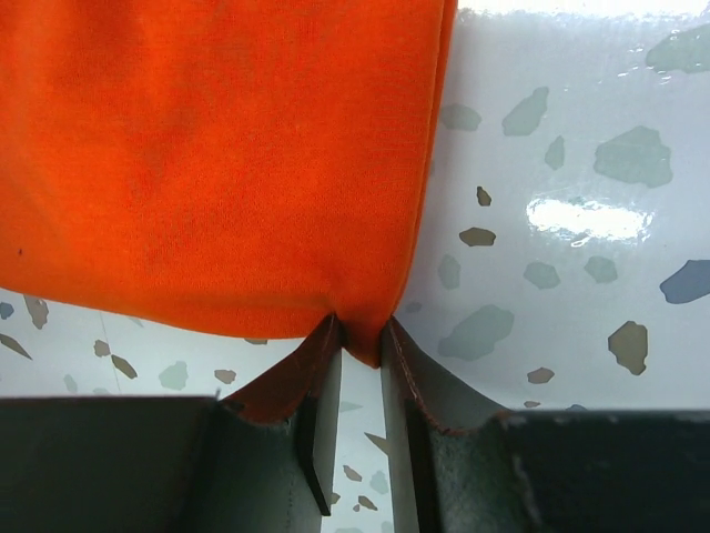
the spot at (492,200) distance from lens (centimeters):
13
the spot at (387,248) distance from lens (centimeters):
13
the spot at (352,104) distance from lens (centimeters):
12
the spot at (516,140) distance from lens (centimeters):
12
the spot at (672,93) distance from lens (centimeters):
10
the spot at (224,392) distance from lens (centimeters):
18
